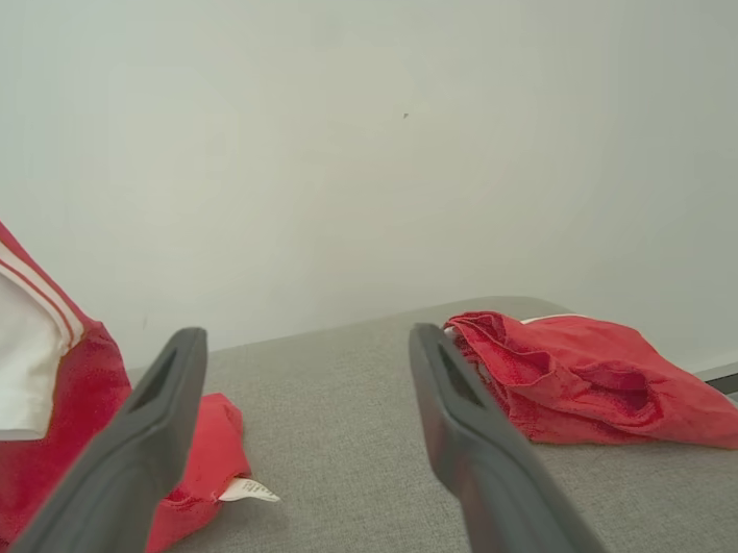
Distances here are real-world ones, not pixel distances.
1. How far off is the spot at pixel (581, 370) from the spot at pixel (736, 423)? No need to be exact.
approx. 4 inches
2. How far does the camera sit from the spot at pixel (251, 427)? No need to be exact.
approx. 14 inches
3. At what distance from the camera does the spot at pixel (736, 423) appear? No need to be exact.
approx. 12 inches
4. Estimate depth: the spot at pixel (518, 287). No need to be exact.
approx. 30 inches
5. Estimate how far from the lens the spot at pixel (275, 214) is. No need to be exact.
approx. 26 inches
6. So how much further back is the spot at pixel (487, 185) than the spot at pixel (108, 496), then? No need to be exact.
approx. 25 inches
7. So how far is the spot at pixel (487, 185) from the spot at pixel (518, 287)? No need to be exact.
approx. 6 inches
